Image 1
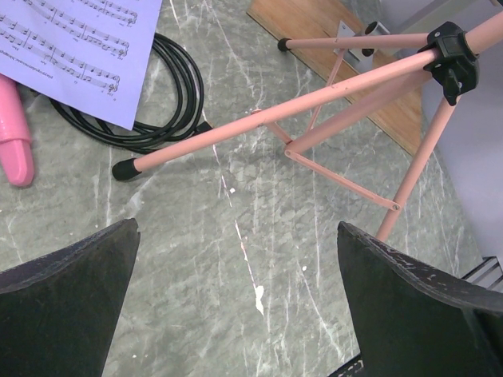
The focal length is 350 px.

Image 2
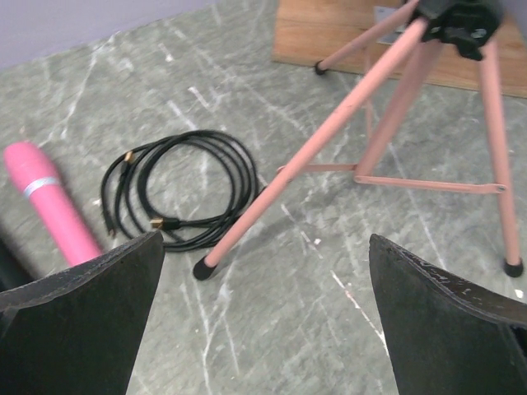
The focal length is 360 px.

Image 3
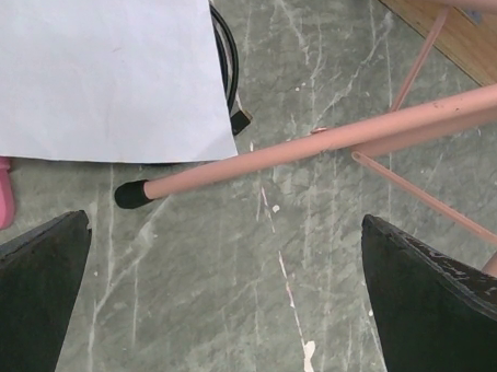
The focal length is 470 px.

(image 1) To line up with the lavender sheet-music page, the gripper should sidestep left.
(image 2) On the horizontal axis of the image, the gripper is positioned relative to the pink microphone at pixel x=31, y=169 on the right.
